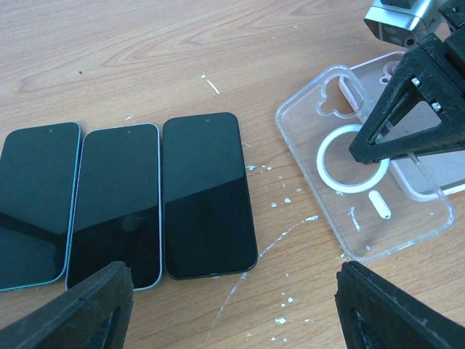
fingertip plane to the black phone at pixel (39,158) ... 6.4 inches
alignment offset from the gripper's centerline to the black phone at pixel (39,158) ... Left: 6.9 inches, down: 0.8 inches
